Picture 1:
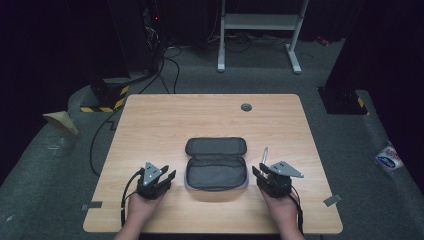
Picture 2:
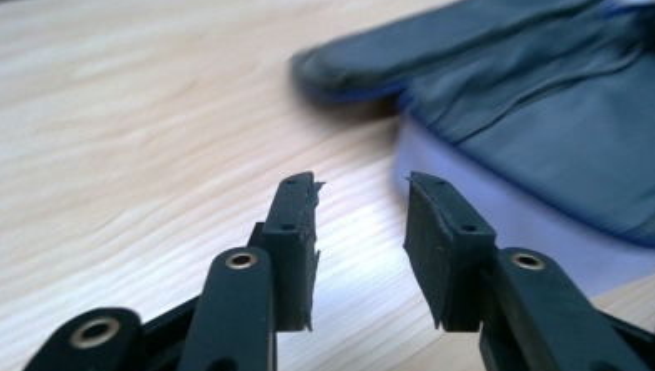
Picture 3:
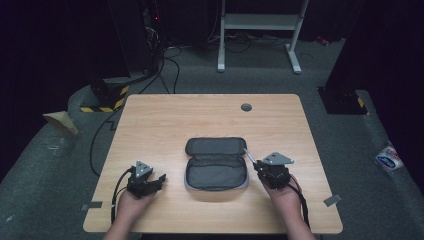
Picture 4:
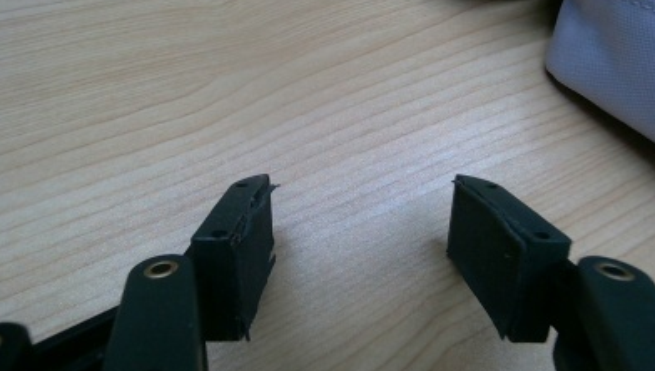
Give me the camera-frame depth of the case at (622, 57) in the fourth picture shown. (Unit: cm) 11.8
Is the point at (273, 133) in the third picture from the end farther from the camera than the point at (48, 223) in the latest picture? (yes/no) yes
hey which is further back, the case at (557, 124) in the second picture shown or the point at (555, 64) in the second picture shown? point at (555, 64) in the second picture shown
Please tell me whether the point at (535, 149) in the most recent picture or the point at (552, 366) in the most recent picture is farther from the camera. point at (535, 149) in the most recent picture
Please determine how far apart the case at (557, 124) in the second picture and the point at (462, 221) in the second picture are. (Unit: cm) 15.8
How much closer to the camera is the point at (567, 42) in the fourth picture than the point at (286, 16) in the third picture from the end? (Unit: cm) 17.2
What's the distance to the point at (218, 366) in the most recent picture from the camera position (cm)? 9.4
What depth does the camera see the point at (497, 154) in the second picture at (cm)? 18.3
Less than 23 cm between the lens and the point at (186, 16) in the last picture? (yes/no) yes
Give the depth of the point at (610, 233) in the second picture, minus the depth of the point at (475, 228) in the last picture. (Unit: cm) 6.6
